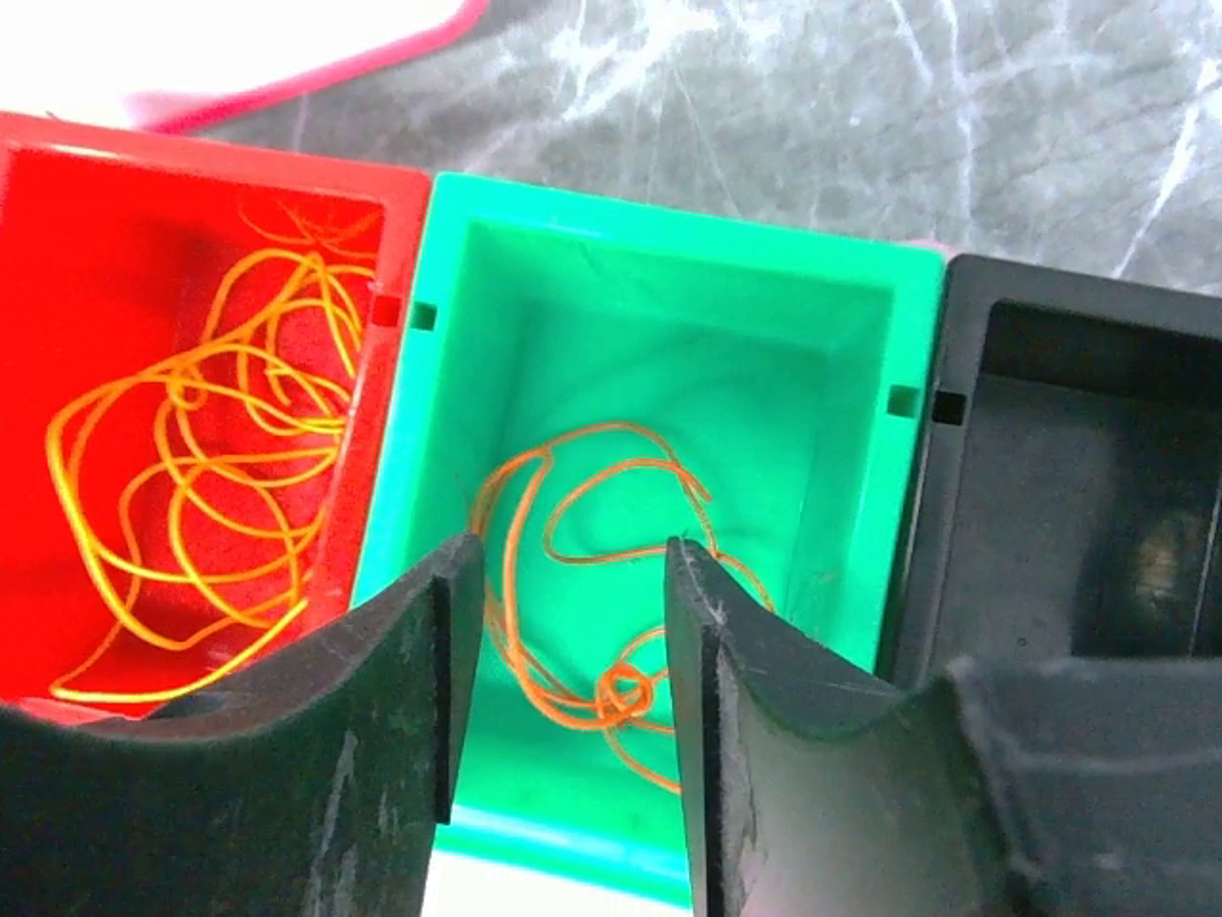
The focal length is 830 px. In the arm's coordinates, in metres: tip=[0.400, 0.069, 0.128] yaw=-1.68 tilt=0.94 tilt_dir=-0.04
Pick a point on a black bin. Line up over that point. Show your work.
Black bin: pixel (1159, 449)
Spot straight below the gripper: (625, 538)
Gap right in the image ≈ 0.162 m
Gap up in the image ≈ 0.027 m
Image right, in the arm's axes = (cos(yaw), sin(yaw)) = (cos(-1.68), sin(-1.68)) = (-0.109, -0.994)
Image up, in the arm's axes = (-sin(yaw), cos(yaw)) = (0.994, -0.109)
Move = gap right × image right + gap up × image up = 0.162 × (-0.109, -0.994) + 0.027 × (0.994, -0.109) = (0.009, -0.164) m
Goal = tip + move = (0.400, 0.069) + (0.009, -0.164) = (0.409, -0.095) m
Distance to move = √(0.009² + (-0.164)²) = 0.164 m
Lined up already (within 0.02 m)? 0.164 ≥ 0.02, so no
